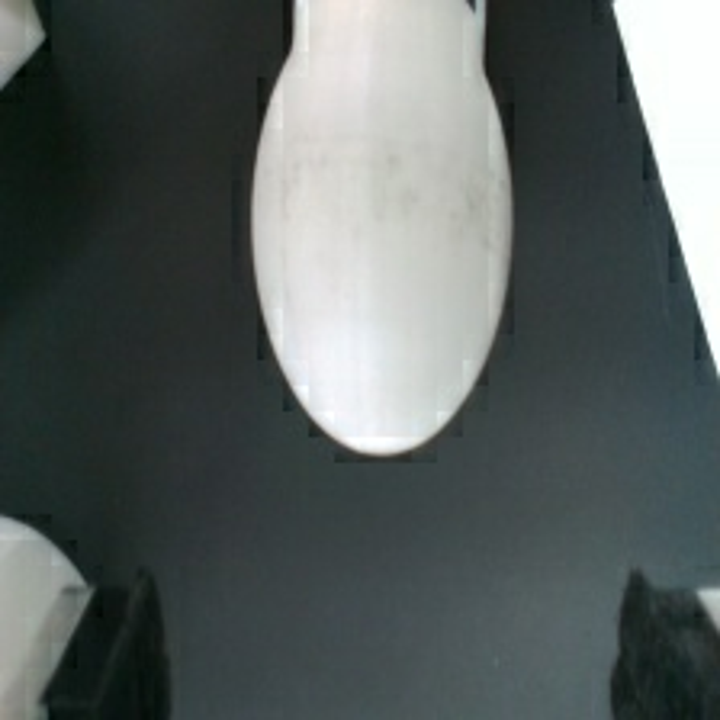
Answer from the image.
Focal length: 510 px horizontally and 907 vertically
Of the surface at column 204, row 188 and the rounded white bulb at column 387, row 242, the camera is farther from the surface at column 204, row 188.
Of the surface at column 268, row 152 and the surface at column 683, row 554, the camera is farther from the surface at column 683, row 554.
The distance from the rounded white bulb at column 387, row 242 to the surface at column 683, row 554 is 5 in.
